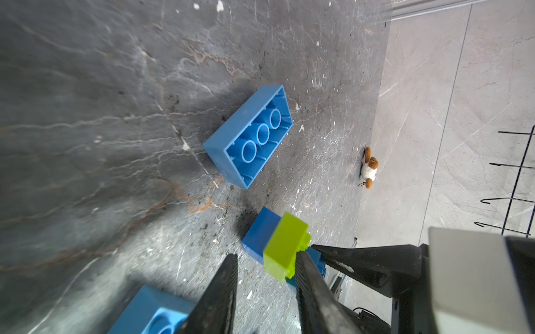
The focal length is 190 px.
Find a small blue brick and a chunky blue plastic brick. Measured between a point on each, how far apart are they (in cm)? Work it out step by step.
Small blue brick: at (257, 238), depth ≈ 15.1 cm
Chunky blue plastic brick: at (240, 146), depth ≈ 10.8 cm
Difference in the image plane ≈ 6.7 cm
Depth difference = 15.1 − 10.8 = 4.3 cm
Straight-line distance = √(difference in the image plane² + depth difference²) = √(6.7² + 4.3²) = 8.0 cm
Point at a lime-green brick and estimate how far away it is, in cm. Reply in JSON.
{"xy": [290, 239], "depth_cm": 13.7}
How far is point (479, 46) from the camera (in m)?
0.495
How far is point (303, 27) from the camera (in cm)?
18.0
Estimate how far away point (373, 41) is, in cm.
42.2
